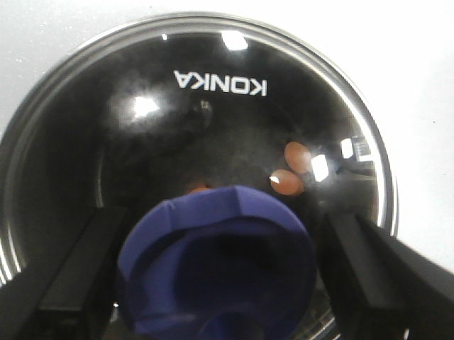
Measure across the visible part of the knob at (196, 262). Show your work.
Real size ≈ 5.2 cm
Edges: (118, 262), (315, 262)
Apparent size = 315 − 118 = 197 px
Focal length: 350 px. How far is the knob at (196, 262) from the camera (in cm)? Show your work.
Distance from the camera = focal length × real size ÷ apparent size = 350 × 5.2 ÷ 197 = 9.2 cm
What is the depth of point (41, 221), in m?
0.16
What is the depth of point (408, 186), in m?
0.26
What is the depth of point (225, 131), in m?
0.23
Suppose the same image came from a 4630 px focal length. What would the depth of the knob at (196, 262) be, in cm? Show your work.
Distance from the camera = focal length × real size ÷ apparent size = 4630 × 5.2 ÷ 197 = 122.2 cm
